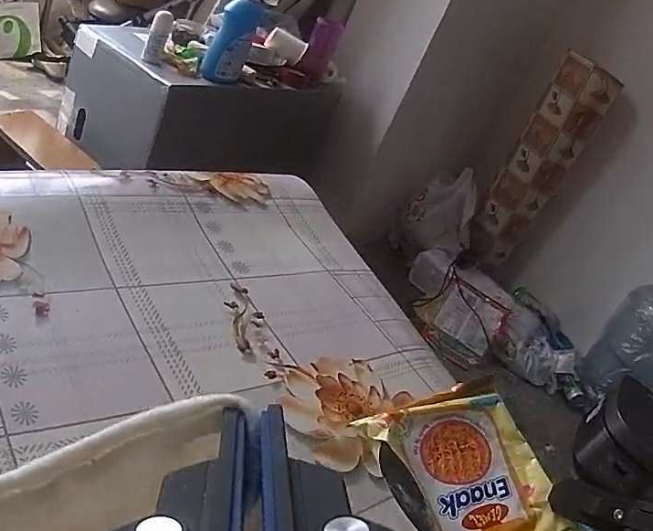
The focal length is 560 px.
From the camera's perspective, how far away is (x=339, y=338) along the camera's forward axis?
1.399 feet

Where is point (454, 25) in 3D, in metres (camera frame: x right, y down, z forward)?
(0.339, -0.611, 1.323)

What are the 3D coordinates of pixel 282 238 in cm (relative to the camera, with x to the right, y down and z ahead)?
(-3.9, -2.4, 50.6)

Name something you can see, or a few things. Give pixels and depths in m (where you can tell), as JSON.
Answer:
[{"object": "white cloth glove", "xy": [33, 483]}, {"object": "grey cabinet", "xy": [196, 107], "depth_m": 1.032}, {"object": "water jug", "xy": [644, 327]}, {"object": "wrapper", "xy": [470, 483], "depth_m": 0.261}]

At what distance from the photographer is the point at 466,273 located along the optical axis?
5.109 feet

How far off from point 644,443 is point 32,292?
1263 mm

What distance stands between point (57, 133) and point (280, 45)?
0.55 meters

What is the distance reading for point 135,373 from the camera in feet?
1.02

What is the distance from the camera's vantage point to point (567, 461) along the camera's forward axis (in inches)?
48.80

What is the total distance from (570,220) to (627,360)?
0.51 m

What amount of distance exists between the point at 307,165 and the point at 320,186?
0.412ft

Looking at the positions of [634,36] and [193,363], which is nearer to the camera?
[193,363]

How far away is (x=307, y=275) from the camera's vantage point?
1.559ft

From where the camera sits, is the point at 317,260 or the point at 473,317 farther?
the point at 473,317

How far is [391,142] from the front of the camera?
4.846ft

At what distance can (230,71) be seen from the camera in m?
1.06

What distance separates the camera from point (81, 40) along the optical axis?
107.4 centimetres

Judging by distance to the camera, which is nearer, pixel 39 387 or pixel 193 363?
pixel 39 387
